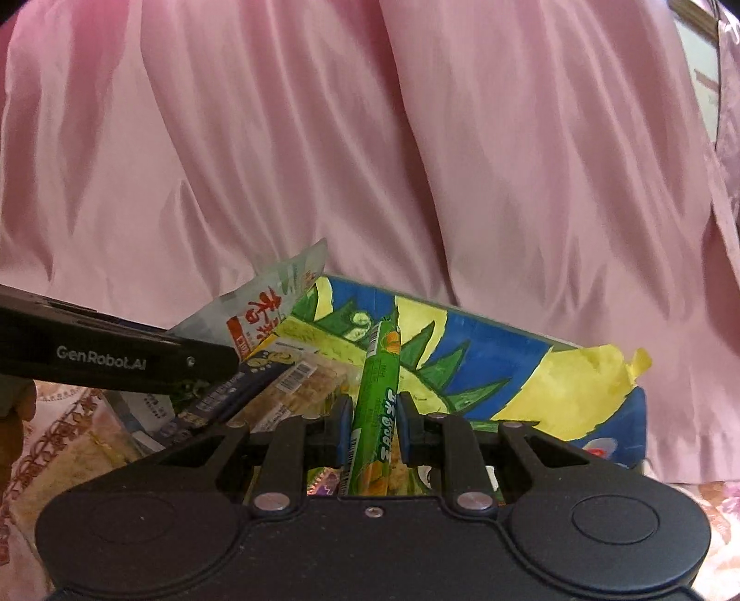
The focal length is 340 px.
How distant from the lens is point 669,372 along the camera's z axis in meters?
0.23

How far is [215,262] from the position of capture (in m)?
0.39

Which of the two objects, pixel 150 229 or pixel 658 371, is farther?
pixel 150 229

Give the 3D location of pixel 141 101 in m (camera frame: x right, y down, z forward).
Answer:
(-0.323, -0.302, 0.324)

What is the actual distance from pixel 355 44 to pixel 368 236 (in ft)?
0.71

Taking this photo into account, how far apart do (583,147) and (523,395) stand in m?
0.24

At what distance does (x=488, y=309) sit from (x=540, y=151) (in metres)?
0.16

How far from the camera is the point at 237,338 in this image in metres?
0.17

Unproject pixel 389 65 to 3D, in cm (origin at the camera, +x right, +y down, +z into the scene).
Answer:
(1.5, -26.0, 28.5)

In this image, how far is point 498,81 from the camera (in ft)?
0.76

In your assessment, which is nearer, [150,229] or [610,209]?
[610,209]

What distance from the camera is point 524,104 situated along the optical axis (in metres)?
0.24

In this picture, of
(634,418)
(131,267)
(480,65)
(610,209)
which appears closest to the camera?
(634,418)

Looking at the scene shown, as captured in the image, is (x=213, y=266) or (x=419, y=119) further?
(x=213, y=266)

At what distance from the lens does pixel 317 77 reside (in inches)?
11.43

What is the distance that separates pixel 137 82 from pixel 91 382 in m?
0.48

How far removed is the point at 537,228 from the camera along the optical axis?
0.29 meters

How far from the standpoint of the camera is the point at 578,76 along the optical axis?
0.742 feet

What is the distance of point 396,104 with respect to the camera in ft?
1.01

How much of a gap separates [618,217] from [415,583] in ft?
1.12

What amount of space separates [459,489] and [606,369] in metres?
0.24

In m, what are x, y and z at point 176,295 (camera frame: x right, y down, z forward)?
(-0.236, -0.028, 0.364)

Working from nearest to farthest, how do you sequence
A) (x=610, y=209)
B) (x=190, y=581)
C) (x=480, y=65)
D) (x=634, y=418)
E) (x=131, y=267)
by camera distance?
(x=190, y=581)
(x=634, y=418)
(x=480, y=65)
(x=610, y=209)
(x=131, y=267)
